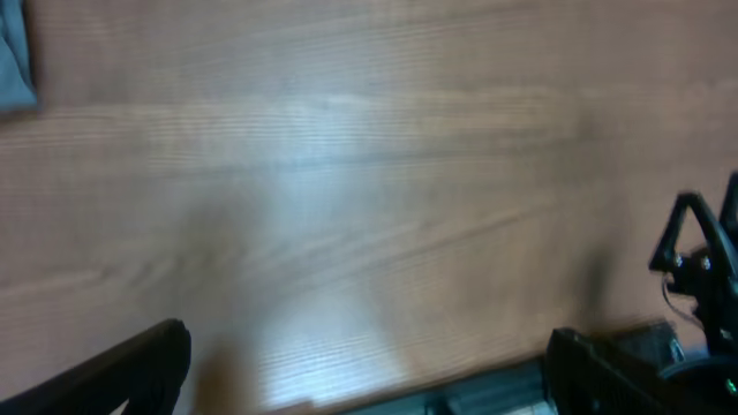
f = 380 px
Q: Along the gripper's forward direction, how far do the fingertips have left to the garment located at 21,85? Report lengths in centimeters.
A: 24.5
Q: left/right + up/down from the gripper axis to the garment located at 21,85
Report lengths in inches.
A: left 11.2 and up 1.1
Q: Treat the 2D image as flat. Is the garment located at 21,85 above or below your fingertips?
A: above
